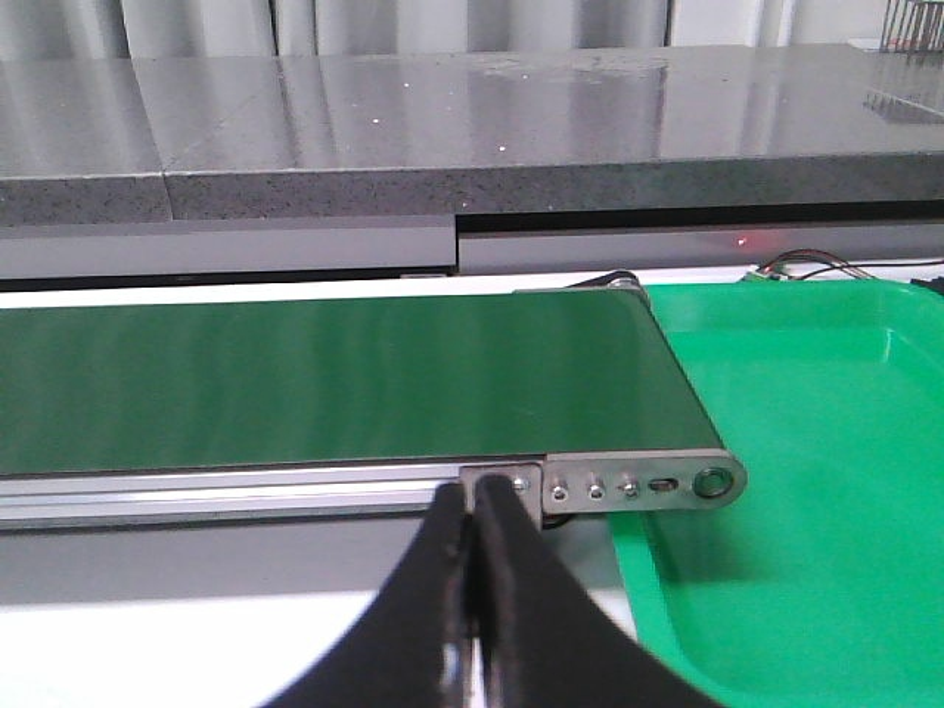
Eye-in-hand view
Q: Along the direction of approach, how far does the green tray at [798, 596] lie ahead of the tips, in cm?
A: 15.4
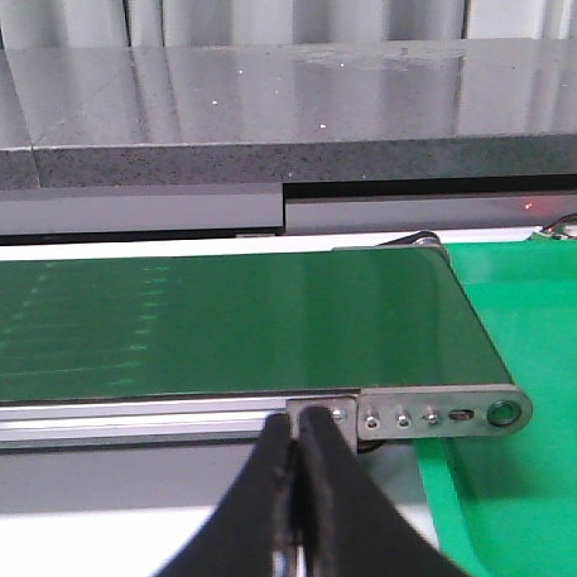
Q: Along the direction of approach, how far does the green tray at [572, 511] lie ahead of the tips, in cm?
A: 15.3
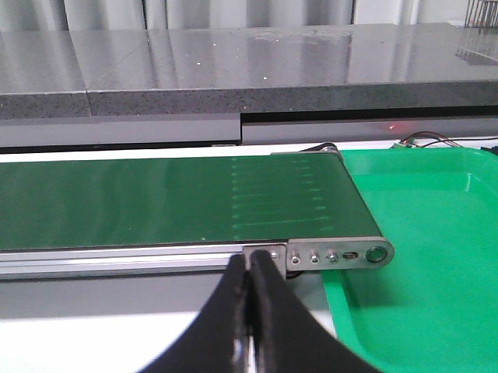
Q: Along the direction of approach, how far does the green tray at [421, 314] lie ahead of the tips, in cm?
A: 15.4
